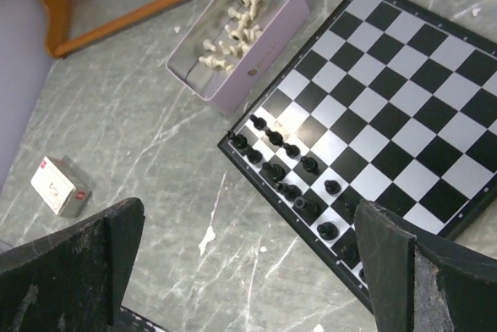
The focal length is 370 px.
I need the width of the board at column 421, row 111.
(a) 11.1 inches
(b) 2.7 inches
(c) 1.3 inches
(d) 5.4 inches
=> a
